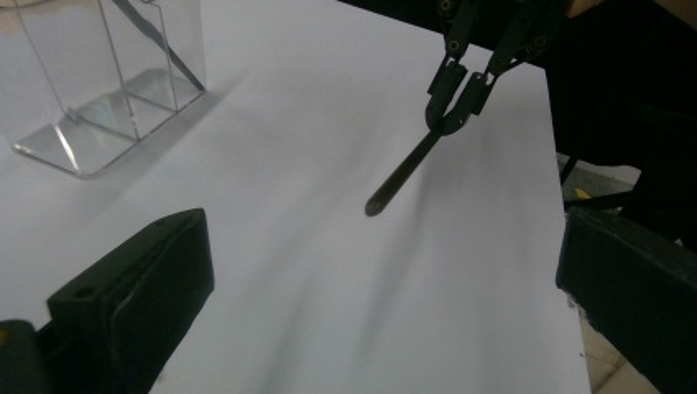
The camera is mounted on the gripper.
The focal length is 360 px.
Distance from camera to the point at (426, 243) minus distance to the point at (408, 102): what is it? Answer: -0.119m.
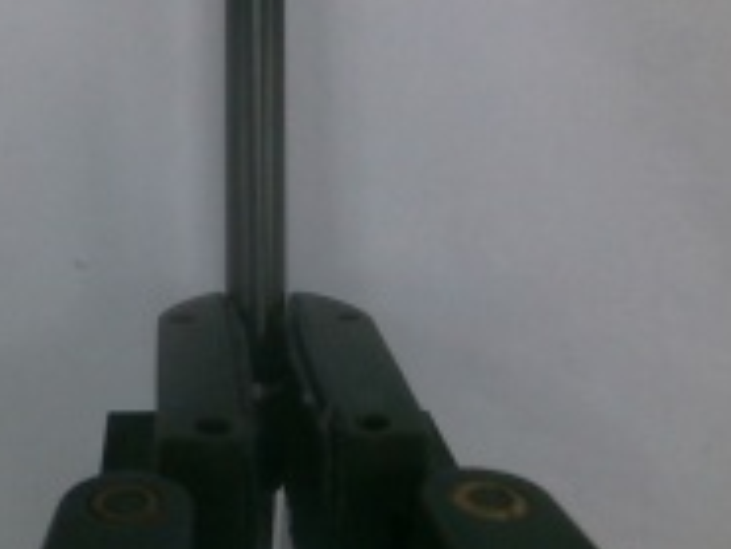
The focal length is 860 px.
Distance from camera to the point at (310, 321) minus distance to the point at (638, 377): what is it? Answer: -0.034m.
